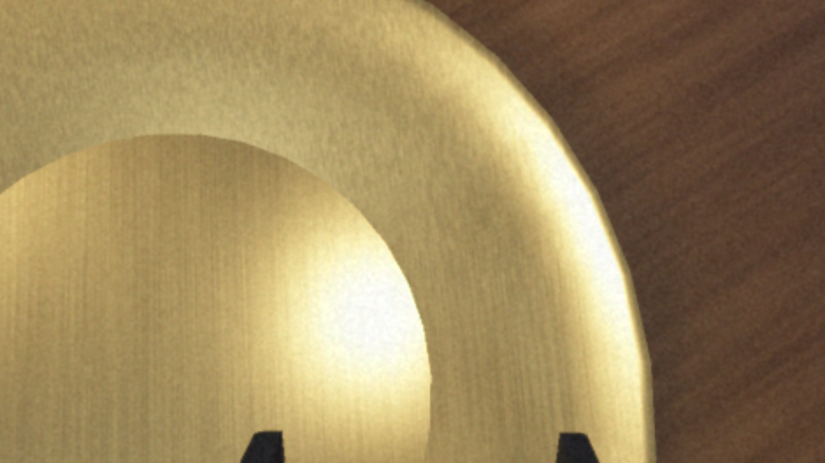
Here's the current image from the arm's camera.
- Am I, at my fingertips, closer than 4 centimeters to the plate @ 230,274?
= No.
- I want to touch the surface at 72,55. How should I move, in my own frame in centimetres? Digits only. Use signs: + is right and up and forward.
= -8.8, 3.9, 8.9
- Is the surface at 669,246 on the left or right of the gripper as seen in the photo?
= right
- Moving forward 20 centimeters along where it's aimed, does the hand stay short of the surface at 669,246?
= No.
